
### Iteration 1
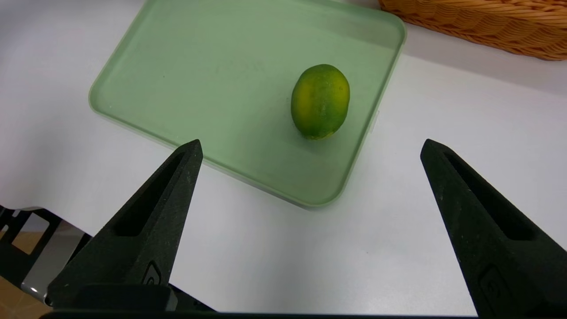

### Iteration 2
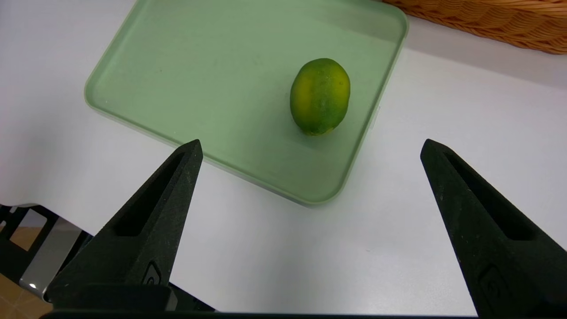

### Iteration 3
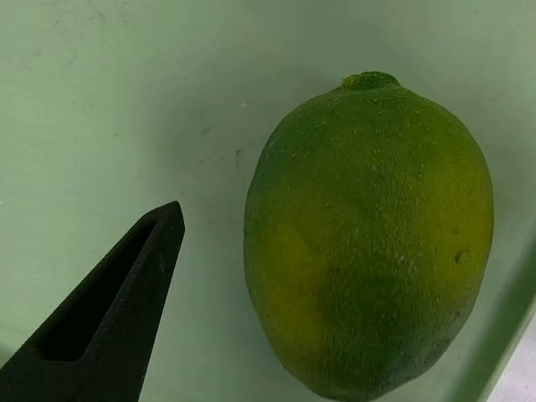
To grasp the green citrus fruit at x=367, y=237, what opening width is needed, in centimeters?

I'd put it at 6.1cm.

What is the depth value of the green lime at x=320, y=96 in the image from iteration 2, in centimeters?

About 28.4cm.

